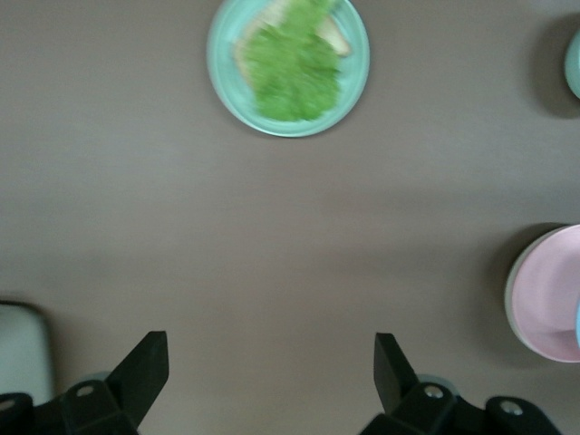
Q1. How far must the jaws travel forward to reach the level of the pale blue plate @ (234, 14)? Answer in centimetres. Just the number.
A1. 30.7

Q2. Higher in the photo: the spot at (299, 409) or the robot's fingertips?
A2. the robot's fingertips

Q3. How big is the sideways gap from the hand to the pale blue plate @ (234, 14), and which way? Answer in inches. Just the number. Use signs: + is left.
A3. +2.6

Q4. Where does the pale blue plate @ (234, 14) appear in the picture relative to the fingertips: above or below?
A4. above

